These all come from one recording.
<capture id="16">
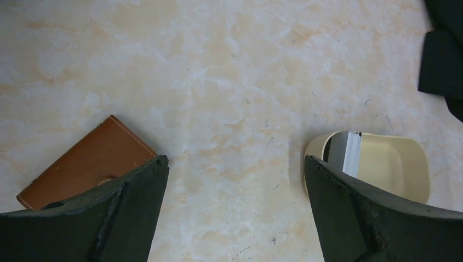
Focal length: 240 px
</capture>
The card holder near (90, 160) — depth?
~0.217 metres
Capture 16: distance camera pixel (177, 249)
~0.247 metres
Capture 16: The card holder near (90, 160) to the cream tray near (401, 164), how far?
~0.423 metres
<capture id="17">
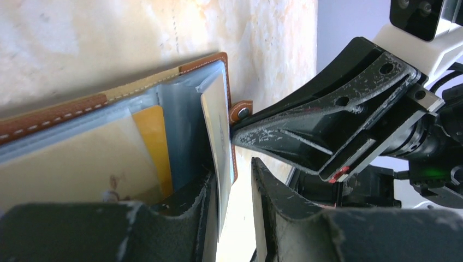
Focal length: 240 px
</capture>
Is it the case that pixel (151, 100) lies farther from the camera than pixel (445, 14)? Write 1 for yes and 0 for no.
0
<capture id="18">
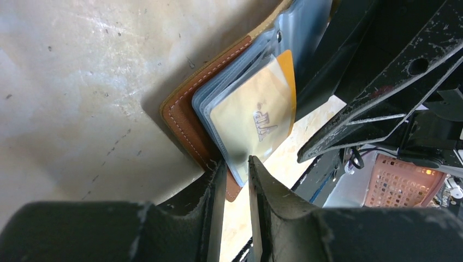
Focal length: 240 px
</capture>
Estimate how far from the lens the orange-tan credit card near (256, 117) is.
~0.134 metres
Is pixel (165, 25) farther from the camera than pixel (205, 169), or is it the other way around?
pixel (205, 169)
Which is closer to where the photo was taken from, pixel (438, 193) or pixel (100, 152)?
pixel (100, 152)
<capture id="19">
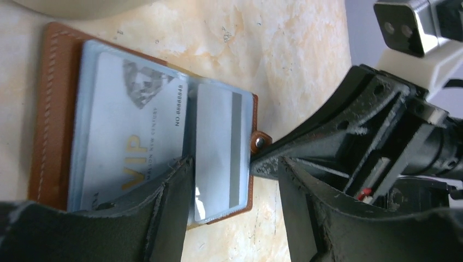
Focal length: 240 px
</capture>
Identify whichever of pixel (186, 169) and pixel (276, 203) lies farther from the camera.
pixel (276, 203)
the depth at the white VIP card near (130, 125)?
~0.114 metres
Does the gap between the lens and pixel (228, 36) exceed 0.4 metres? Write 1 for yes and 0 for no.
0
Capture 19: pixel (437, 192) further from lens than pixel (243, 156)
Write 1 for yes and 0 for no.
1
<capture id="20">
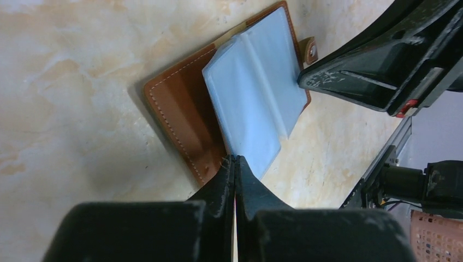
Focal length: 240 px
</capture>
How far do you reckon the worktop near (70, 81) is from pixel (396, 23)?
~0.225 metres
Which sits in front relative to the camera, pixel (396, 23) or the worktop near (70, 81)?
the worktop near (70, 81)
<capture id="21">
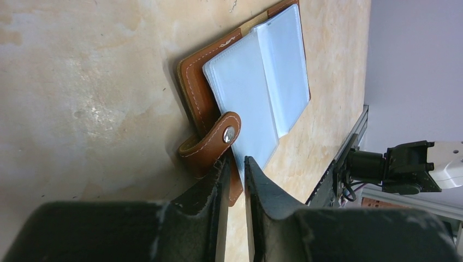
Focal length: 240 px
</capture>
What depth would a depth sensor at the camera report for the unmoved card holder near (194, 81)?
~0.116 metres
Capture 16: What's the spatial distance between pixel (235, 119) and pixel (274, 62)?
~0.103 metres
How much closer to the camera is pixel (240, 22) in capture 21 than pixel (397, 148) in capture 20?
0.421 metres
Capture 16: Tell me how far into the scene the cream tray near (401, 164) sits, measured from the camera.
~0.365 metres
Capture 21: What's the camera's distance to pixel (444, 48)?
~0.576 metres
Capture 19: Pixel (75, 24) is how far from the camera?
~0.106 metres
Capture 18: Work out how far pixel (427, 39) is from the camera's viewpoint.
~0.118 metres
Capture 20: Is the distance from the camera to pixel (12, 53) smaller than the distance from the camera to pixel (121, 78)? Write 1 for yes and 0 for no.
1
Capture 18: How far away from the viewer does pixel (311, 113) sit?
~0.257 metres
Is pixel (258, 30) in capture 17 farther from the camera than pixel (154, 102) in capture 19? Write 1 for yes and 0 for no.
1
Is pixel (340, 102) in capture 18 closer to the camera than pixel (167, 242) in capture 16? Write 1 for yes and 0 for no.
0
